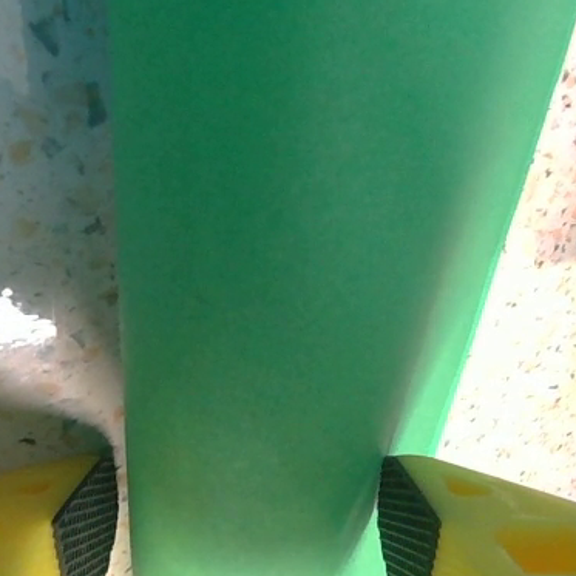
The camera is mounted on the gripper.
To center the green sheet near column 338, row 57 on the tool axis, the gripper moves 0.4 in right and 2.5 in up.
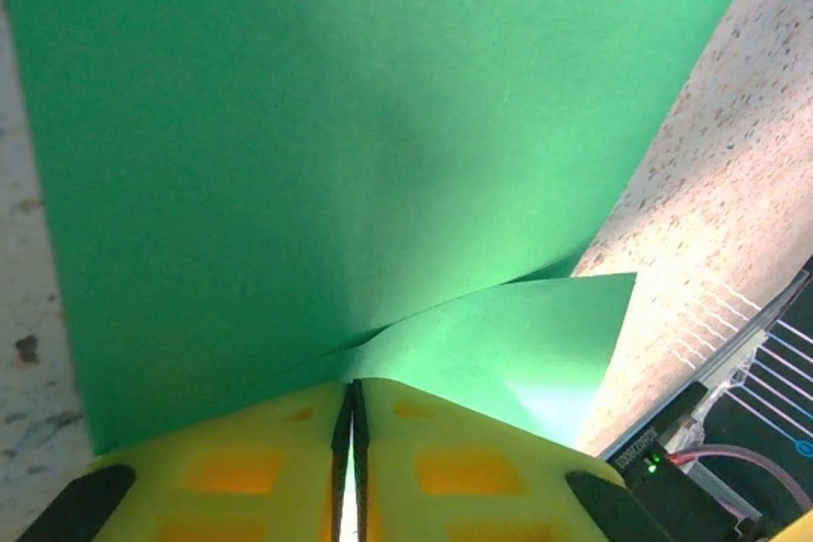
To center the green sheet near column 350, row 76 on the tool axis, the gripper moves 0.0 in right and 2.2 in up.
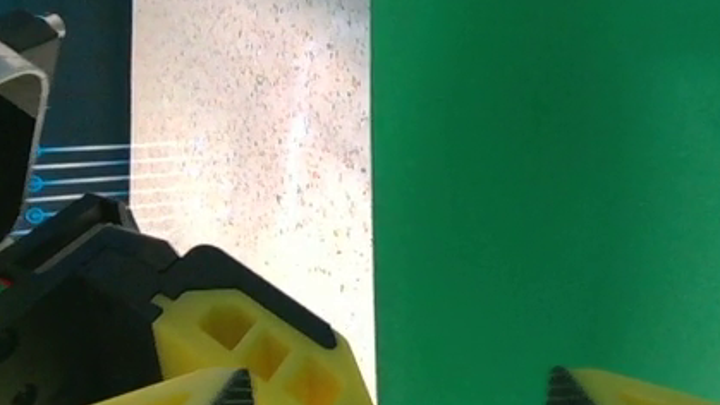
To center the green sheet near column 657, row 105 on the tool axis, the gripper moves 2.0 in right and 0.8 in up.
